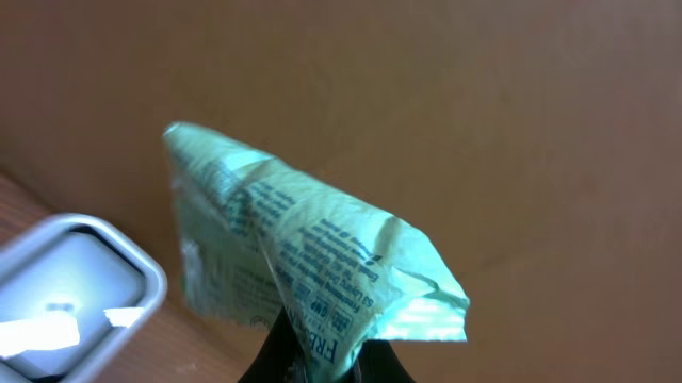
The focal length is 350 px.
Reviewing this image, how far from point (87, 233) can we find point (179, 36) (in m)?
0.146

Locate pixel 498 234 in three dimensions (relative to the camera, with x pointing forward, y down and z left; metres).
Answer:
(0.246, 0.032, -0.115)

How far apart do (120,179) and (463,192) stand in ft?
0.912

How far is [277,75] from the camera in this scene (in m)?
0.222

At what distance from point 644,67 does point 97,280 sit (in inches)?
13.91

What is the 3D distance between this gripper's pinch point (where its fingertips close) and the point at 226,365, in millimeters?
308

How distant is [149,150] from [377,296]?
263 mm

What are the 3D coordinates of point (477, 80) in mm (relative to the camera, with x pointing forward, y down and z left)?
(202, -64, -82)

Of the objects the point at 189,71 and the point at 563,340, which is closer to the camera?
the point at 189,71

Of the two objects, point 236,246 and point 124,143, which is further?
point 124,143

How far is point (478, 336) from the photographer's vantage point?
0.975ft

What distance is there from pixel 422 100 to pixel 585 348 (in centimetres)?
25.0

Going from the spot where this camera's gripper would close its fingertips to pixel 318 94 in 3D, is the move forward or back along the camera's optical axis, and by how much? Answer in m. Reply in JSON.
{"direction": "forward", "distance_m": 0.128}

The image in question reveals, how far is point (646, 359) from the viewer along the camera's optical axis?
0.276 meters

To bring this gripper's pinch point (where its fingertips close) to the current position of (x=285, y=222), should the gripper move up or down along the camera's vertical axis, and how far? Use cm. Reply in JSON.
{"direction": "up", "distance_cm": 2.7}

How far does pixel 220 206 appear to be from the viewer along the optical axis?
0.102m

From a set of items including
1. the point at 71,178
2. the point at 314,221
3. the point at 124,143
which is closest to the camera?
the point at 314,221

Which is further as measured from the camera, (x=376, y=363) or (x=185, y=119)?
(x=185, y=119)

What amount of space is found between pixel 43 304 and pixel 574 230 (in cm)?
34.5

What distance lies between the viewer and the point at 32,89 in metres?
0.268

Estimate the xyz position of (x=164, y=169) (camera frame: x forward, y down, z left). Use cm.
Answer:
(28.0, -1.7, 14.1)

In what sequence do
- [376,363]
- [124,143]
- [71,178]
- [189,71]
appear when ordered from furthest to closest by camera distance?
1. [71,178]
2. [124,143]
3. [189,71]
4. [376,363]

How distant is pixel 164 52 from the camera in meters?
0.230

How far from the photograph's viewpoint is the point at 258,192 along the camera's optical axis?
0.096 meters

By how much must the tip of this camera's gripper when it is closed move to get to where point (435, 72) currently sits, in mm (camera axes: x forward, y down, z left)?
(109, -104, -58)

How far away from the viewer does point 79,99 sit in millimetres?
263

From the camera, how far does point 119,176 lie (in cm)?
29.3
